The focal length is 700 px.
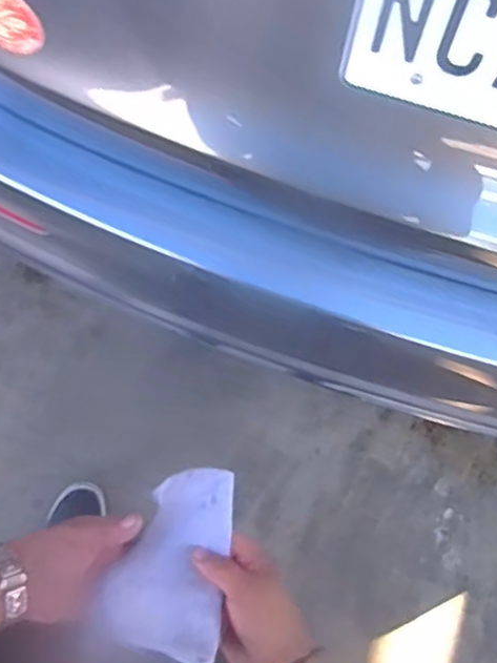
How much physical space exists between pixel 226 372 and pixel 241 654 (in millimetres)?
839

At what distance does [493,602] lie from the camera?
124.2 centimetres

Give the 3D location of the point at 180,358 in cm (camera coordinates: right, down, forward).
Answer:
(-13.4, 5.6, 138.8)

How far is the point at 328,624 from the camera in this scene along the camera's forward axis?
114.8 cm

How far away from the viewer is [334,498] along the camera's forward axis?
1.304 m

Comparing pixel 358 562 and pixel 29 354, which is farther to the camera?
pixel 29 354

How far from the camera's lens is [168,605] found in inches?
21.64

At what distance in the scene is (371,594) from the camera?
118.6 centimetres

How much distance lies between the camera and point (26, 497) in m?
1.315

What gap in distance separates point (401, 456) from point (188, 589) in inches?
33.75

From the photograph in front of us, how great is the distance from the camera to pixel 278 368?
4.410 feet

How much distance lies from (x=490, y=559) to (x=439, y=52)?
1.042 m

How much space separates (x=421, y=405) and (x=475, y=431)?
11.3 centimetres

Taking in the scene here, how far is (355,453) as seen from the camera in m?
1.341

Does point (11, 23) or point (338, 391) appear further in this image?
point (338, 391)

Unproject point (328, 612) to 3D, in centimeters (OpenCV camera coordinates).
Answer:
(13.7, 48.3, 115.8)

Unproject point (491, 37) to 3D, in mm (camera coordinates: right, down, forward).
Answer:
(166, -200, 479)

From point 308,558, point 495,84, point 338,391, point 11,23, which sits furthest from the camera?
point 338,391

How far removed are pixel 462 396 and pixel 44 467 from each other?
80.6 cm

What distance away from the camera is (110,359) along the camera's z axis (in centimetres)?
139.5

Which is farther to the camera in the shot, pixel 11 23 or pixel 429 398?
pixel 429 398

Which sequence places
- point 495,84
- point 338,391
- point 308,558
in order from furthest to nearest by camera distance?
point 338,391, point 308,558, point 495,84

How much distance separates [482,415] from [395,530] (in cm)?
27.0
